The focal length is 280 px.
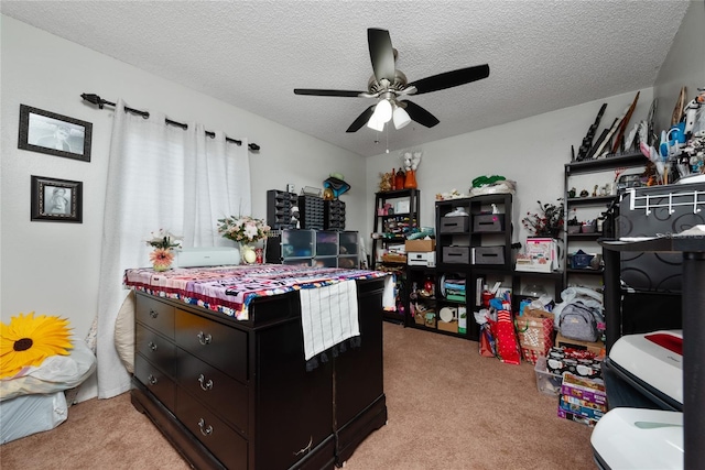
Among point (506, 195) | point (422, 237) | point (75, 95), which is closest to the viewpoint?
point (75, 95)

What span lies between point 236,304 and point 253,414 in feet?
1.39

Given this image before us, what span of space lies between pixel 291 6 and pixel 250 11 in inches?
10.8

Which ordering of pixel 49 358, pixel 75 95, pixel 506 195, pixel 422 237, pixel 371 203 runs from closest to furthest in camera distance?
pixel 49 358 < pixel 75 95 < pixel 506 195 < pixel 422 237 < pixel 371 203

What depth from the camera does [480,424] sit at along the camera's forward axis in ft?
5.59

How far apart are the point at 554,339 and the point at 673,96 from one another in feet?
7.07

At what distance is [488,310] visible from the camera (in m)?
2.97

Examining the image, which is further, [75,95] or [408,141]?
[408,141]

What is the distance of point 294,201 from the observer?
10.8 ft

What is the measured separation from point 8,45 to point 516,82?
12.5 ft

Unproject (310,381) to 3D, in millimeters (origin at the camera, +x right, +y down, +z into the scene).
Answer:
(-195, 675, 1276)

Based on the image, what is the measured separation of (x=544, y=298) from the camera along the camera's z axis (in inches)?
114

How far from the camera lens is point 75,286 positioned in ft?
6.63

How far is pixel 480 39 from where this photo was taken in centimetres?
202

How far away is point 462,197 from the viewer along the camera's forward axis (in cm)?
334

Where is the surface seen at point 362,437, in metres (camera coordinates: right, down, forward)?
(0.06, 1.13, 1.54)

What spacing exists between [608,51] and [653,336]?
95.6 inches

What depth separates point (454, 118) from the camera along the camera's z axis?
10.8ft

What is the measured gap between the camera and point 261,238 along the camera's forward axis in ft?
8.31

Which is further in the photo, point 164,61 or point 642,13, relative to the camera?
point 164,61

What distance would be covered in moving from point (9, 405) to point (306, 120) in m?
3.27

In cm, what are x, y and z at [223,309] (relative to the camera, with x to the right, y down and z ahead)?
(-53, 31, 114)

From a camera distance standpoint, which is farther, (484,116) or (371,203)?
(371,203)
